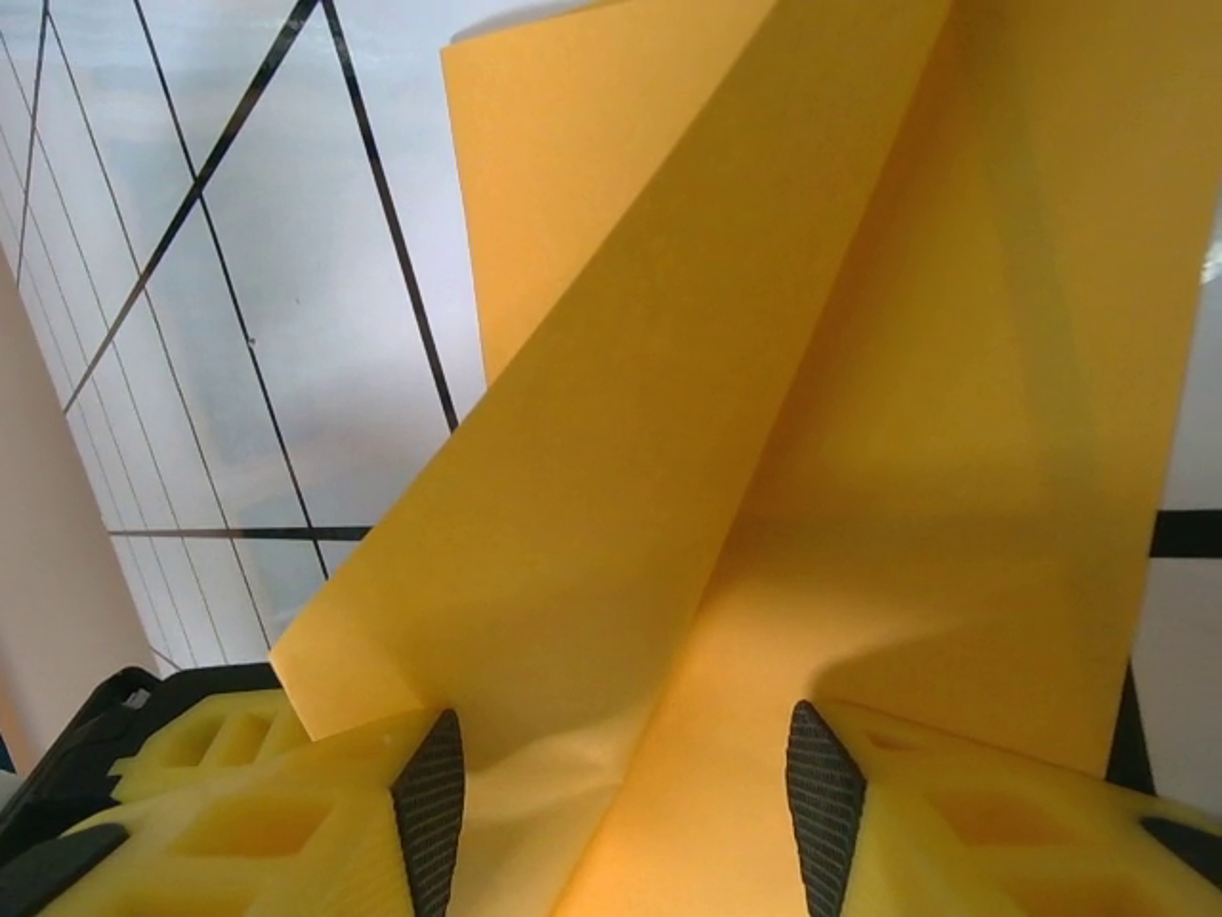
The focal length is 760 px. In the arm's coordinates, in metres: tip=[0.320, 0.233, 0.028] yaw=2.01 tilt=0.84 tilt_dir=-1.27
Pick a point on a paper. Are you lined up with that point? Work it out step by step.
Paper: at (676, 163)
Spot straight below the gripper: (716, 686)
Gap right in the picture ≈ 0.004 m
Gap up in the picture ≈ 0.067 m
Picture right, in the arm's axes = (cos(yaw), sin(yaw)) = (cos(2.01), sin(2.01)) = (-0.425, 0.905)
Picture up, in the arm's axes = (-sin(yaw), cos(yaw)) = (-0.905, -0.425)
Move = gap right × picture right + gap up × picture up = 0.004 × (-0.425, 0.905) + 0.067 × (-0.905, -0.425) = (-0.062, -0.025) m
New position = tip + move = (0.320, 0.233) + (-0.062, -0.025) = (0.258, 0.208) m
Length of the move = √((-0.062)² + (-0.025)²) = 0.067 m
Lined up (within 0.02 m)? 0.067 ≥ 0.02, so no
